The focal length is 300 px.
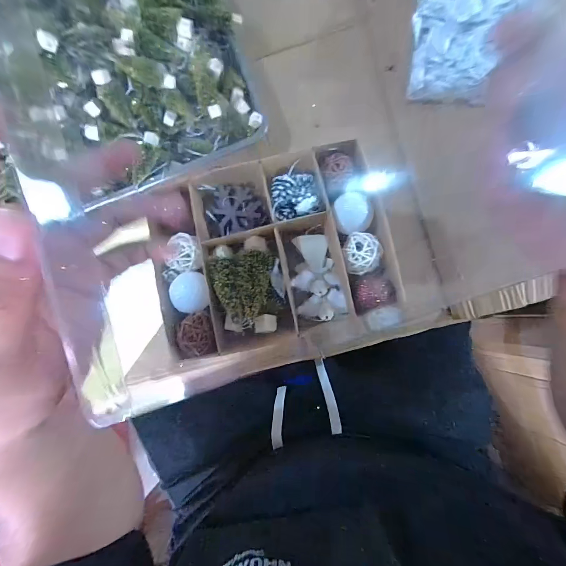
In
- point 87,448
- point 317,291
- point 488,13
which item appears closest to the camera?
point 87,448

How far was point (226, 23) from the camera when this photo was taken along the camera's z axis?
45.6cm

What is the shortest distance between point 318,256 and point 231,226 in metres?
0.091

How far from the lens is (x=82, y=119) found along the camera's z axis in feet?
1.380

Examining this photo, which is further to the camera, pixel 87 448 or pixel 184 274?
pixel 184 274

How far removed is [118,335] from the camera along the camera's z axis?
0.457 m

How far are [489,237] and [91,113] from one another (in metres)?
0.561

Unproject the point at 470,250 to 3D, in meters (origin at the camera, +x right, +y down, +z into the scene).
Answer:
(0.255, -0.044, 0.412)

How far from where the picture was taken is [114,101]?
0.412 metres

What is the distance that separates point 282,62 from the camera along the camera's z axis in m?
0.502

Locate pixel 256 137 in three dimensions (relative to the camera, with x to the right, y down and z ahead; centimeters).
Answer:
(-4.0, -21.8, 45.2)

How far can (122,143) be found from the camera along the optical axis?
0.431 m

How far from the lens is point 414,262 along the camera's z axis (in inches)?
18.36

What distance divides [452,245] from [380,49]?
13.01 inches

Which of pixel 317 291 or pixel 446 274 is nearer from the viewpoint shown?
pixel 317 291

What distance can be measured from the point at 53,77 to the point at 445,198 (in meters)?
0.559

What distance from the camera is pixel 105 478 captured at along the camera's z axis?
24.1cm

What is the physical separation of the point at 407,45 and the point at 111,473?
0.653 m

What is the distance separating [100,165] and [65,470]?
0.407 meters

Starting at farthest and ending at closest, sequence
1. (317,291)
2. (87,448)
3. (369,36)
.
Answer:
(369,36)
(317,291)
(87,448)

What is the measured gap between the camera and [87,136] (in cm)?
42.6

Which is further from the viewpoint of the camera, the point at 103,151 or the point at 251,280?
the point at 103,151

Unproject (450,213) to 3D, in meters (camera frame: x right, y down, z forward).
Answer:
(0.233, -0.097, 0.421)
